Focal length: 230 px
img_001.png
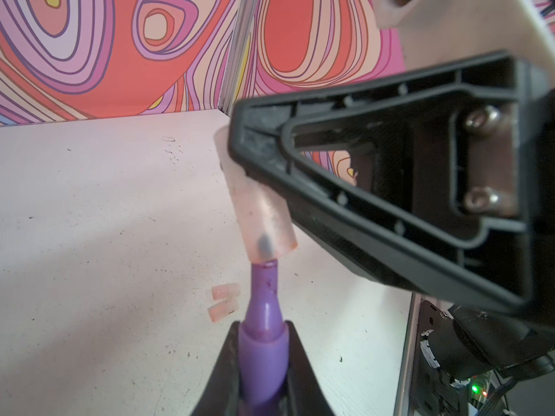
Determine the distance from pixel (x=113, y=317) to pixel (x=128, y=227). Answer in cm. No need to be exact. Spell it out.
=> Thirteen centimetres
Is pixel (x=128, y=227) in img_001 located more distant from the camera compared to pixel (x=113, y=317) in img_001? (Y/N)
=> Y
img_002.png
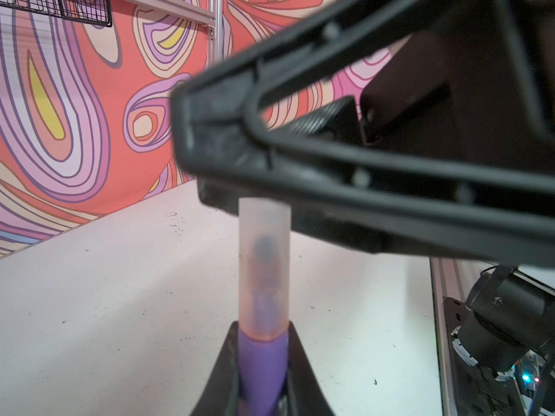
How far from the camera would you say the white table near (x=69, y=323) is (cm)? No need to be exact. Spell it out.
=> Thirty-one centimetres
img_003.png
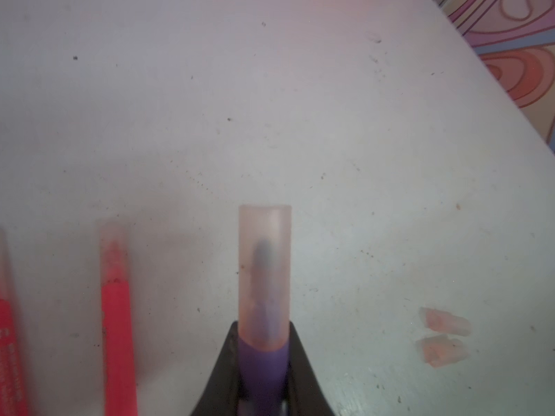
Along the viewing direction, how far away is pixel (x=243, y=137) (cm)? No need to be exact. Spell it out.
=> Twenty-three centimetres
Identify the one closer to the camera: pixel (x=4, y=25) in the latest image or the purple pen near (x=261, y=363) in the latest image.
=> The purple pen near (x=261, y=363) in the latest image
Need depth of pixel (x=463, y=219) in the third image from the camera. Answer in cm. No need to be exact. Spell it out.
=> Thirty centimetres
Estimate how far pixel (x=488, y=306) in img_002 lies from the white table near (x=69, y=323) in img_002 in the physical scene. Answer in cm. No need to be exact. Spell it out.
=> Fifty-six centimetres
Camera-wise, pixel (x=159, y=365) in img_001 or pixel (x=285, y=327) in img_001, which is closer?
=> Pixel (x=285, y=327) in img_001
